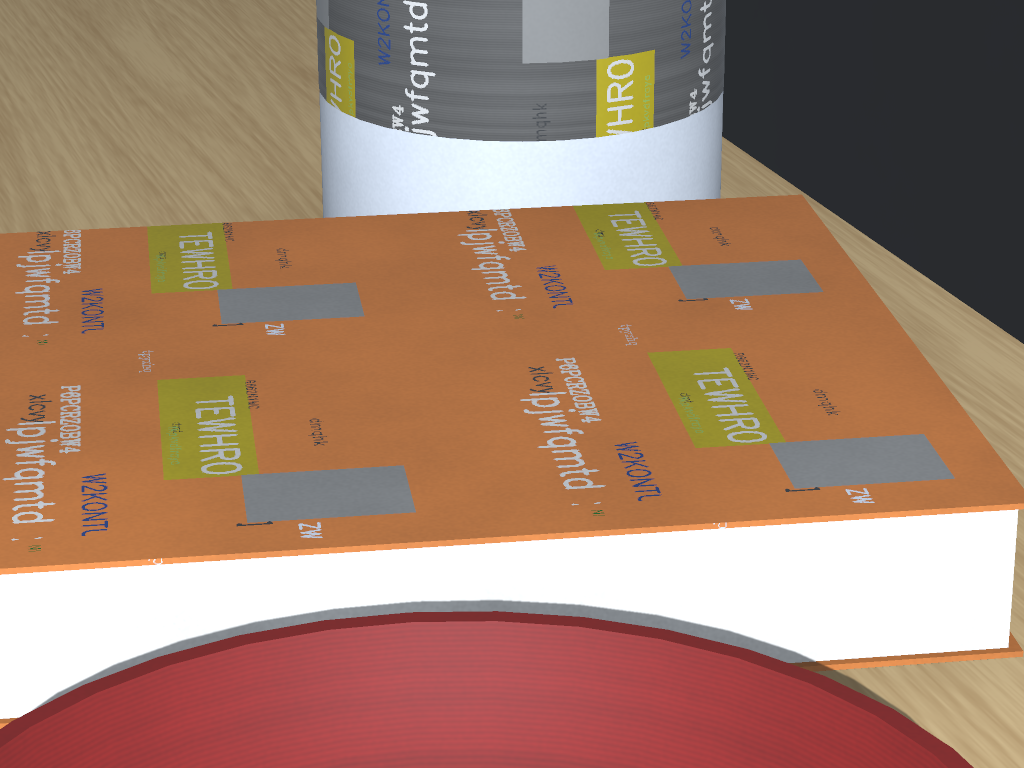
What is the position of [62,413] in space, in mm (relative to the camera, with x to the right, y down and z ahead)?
(-76, 5, 471)

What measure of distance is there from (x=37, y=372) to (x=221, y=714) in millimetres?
130

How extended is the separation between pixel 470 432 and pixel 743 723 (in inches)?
4.17

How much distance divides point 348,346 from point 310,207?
0.161m

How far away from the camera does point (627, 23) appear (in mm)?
564

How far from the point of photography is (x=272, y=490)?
0.441m

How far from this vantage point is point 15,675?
424 mm

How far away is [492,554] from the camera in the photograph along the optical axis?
1.404ft

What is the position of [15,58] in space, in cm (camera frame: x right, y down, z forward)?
(-13.8, -9.0, 77.5)

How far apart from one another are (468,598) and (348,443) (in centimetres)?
4.2

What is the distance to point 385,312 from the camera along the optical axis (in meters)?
0.515

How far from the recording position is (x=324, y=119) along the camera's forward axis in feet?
1.968

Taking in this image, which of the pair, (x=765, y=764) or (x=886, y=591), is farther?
(x=886, y=591)

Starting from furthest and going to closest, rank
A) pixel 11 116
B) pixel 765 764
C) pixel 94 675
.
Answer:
1. pixel 11 116
2. pixel 94 675
3. pixel 765 764

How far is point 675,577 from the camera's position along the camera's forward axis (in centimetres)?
43.4

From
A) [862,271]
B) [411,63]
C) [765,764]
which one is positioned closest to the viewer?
[765,764]

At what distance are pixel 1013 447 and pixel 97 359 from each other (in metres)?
0.170

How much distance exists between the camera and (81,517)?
432 millimetres

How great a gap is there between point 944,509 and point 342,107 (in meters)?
0.200

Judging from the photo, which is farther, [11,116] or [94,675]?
[11,116]

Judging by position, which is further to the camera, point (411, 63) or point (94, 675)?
point (411, 63)

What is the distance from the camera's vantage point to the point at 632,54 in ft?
1.862

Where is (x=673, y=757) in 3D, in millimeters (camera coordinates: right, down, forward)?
(22, 50, 374)
